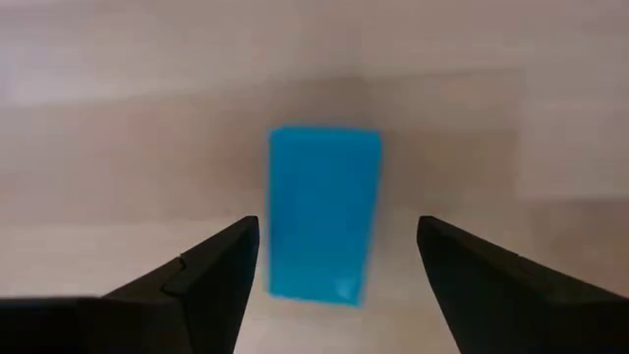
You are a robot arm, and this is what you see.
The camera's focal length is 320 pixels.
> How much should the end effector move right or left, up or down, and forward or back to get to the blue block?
0.7 cm to the left, 2.3 cm up, 0.2 cm forward.
